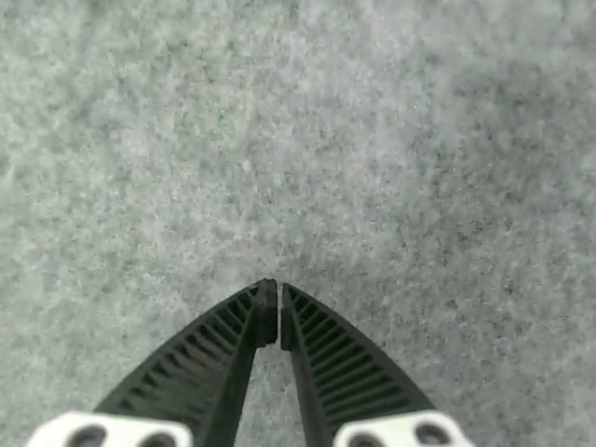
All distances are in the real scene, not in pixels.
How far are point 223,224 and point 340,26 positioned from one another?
0.259 feet

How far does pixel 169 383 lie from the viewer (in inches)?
3.43

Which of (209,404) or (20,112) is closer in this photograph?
(209,404)

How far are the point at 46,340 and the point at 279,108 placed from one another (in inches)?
4.14

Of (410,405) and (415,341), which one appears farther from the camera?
(415,341)

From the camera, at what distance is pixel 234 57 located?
0.142 m

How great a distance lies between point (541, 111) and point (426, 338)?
0.289 ft

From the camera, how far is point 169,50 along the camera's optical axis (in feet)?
0.463

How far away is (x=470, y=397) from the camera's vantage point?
0.452 feet

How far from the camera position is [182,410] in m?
0.081

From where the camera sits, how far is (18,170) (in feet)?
0.443

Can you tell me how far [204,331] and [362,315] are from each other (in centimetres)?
5.4

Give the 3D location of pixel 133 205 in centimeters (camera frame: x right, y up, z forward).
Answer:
(-5.6, 0.6, 13.7)

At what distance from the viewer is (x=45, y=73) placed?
0.138 m

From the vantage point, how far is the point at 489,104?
0.146 m

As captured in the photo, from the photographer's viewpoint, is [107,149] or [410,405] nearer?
[410,405]

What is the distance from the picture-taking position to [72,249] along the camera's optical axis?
134mm

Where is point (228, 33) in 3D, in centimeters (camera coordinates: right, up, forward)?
(-2.7, 6.5, 14.3)

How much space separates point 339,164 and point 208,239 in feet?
0.165

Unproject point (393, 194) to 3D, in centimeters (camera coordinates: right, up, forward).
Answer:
(2.9, 1.0, 14.2)

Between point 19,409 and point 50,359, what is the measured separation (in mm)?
18
